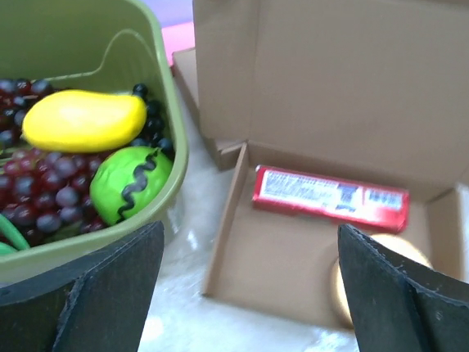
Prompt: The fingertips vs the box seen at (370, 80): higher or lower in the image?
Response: In the image, the fingertips appear lower than the box seen at (370, 80).

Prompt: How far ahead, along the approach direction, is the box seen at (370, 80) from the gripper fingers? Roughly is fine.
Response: The forward offset of the box seen at (370, 80) from the gripper's fingertips along the gripper's axis is 19 centimetres.

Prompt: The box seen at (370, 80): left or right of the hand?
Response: The side of the gripper that the box seen at (370, 80) is on is the right.

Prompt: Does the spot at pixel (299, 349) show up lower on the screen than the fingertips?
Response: Yes.

